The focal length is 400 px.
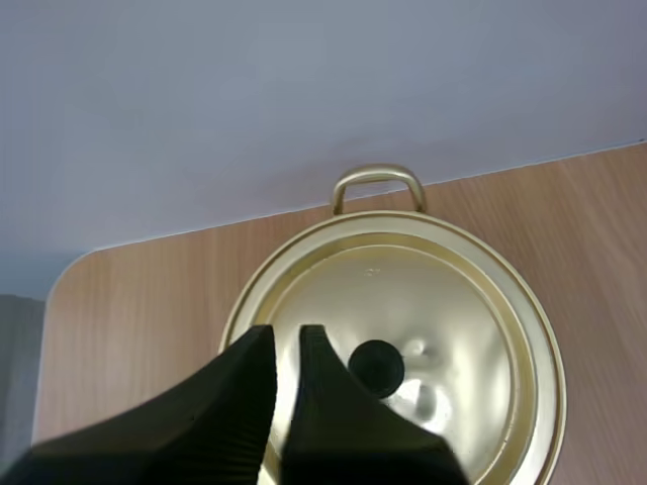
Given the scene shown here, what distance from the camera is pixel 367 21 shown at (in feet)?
0.50

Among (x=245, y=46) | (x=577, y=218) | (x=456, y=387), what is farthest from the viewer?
(x=577, y=218)

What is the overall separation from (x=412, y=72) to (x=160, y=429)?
17.9 cm

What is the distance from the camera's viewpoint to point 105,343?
310 millimetres

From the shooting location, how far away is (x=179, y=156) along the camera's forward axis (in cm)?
22.4

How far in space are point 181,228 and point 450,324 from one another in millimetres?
224

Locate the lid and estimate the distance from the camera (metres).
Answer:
[445,323], 0.201 metres

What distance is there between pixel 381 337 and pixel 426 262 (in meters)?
0.05

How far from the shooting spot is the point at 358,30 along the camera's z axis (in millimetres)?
157

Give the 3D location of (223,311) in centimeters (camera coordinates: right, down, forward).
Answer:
(-8.1, 5.4, 30.0)

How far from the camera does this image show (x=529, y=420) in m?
0.18

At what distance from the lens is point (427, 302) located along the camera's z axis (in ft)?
0.68

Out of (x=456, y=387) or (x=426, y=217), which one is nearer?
(x=456, y=387)

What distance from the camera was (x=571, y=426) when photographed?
0.24 meters

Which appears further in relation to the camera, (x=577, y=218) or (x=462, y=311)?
(x=577, y=218)

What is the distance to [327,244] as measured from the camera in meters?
0.22

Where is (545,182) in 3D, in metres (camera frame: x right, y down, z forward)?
(0.157, -0.044, 0.286)

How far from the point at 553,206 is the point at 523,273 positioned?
56 millimetres

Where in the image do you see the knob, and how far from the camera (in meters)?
[376,367], 0.186 meters
